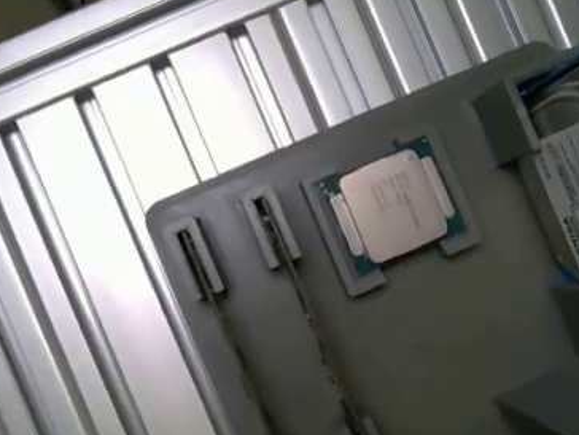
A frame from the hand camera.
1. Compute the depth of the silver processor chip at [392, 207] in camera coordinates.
About 281 millimeters
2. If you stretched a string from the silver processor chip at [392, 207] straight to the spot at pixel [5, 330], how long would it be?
About 191 millimeters
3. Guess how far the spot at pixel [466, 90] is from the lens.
About 302 millimeters
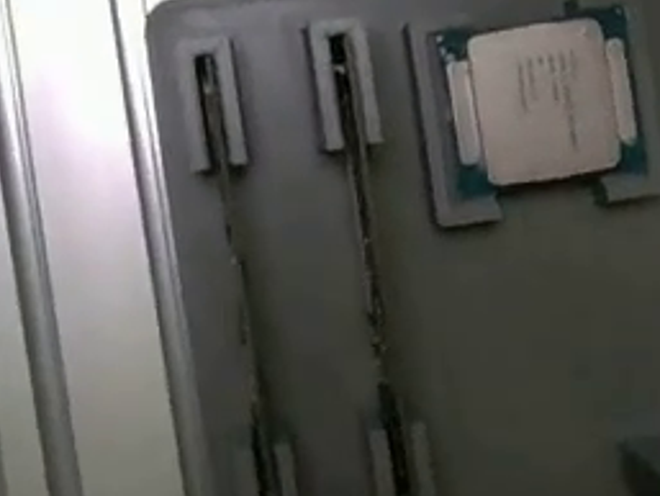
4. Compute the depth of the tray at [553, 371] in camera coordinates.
About 300 millimeters
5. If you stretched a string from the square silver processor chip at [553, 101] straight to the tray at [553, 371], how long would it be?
About 78 millimeters
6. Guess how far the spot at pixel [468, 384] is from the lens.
About 298 millimeters
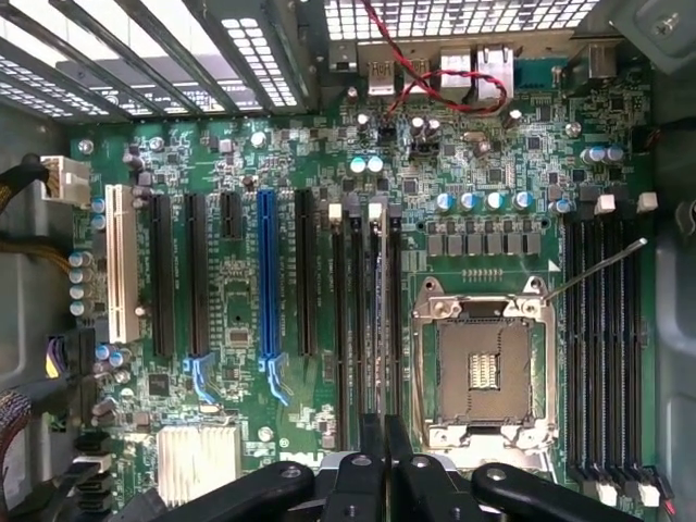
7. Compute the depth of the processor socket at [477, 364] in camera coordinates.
About 233 millimeters
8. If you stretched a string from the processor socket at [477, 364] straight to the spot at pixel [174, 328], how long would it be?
About 171 millimeters
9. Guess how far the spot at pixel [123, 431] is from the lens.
About 246 millimeters
